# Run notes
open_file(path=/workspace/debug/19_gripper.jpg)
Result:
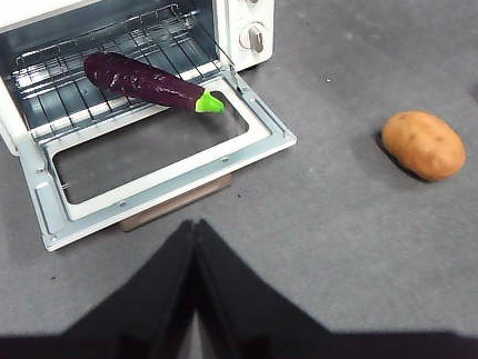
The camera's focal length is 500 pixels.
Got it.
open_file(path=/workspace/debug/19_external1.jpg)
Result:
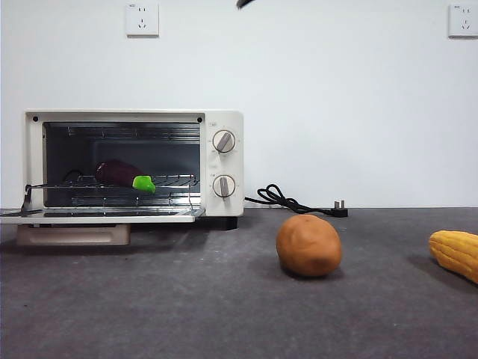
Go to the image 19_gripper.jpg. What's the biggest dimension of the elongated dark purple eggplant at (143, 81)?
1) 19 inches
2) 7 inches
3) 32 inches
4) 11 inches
2
